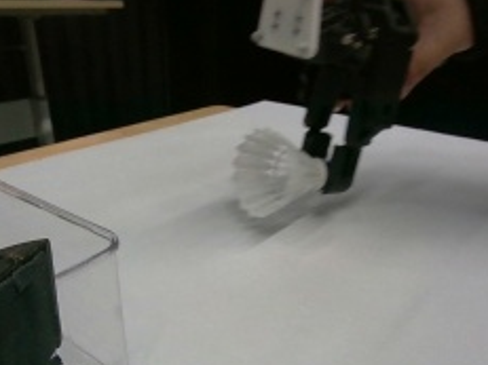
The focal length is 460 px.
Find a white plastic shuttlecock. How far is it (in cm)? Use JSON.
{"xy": [277, 174], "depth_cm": 33.1}
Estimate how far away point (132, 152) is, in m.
0.497
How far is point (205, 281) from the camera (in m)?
0.282
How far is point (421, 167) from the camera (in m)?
0.490
